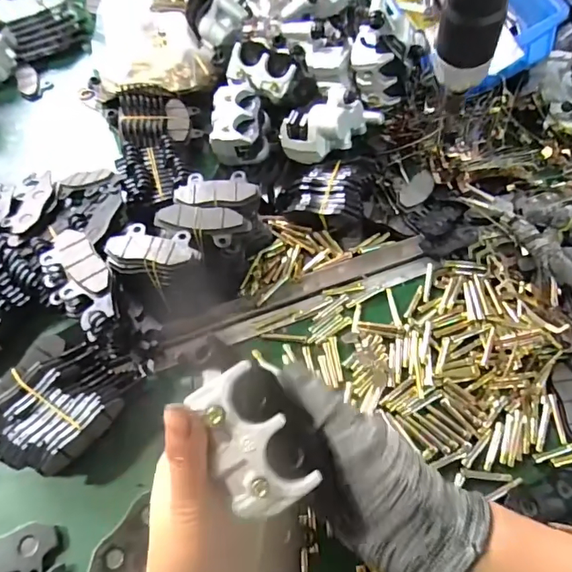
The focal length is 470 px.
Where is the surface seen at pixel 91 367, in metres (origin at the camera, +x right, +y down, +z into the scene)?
(-0.159, 0.067, 0.384)

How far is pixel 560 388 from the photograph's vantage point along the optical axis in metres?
0.415

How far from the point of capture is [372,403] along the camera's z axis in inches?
15.84

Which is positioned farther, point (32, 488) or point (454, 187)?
point (454, 187)

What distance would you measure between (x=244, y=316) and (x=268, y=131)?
0.727 feet

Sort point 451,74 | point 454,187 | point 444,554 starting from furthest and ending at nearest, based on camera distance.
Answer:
point 454,187 > point 451,74 > point 444,554

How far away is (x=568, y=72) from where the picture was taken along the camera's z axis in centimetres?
55.4

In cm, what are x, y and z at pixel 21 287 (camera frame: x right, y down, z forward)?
(-24.2, 0.2, 42.9)

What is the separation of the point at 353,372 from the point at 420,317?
0.281 ft

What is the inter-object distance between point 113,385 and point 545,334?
37.9 centimetres

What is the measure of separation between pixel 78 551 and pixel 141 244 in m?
0.234

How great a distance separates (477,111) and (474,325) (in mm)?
258

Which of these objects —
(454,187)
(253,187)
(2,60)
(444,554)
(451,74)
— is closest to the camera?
(444,554)

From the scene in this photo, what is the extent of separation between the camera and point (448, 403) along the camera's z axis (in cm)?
40.5

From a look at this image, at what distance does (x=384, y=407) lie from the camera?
403 millimetres

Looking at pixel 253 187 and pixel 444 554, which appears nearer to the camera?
pixel 444 554

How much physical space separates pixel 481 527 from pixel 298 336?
0.742ft

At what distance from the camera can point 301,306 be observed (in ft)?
1.466

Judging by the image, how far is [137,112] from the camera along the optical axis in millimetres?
541

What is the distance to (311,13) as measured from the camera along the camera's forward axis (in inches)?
22.38

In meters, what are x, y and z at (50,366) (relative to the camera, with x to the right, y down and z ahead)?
(-0.187, 0.064, 0.372)

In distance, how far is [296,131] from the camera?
1.604ft

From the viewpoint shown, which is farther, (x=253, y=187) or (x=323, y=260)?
(x=323, y=260)
